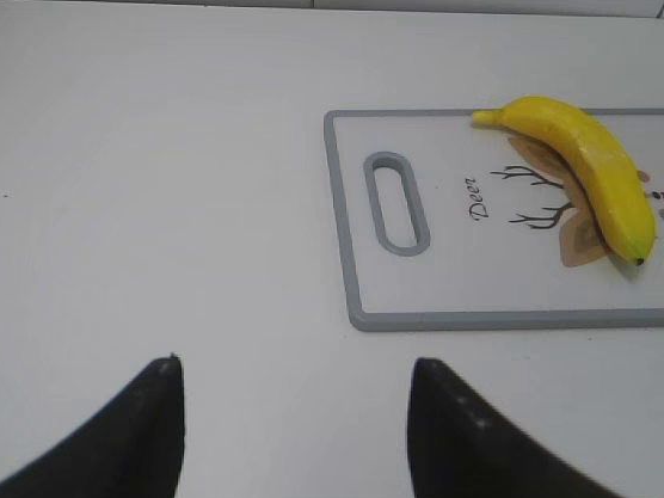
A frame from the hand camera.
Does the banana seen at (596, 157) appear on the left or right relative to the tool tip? Right.
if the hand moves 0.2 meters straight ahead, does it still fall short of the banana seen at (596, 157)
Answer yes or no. Yes.
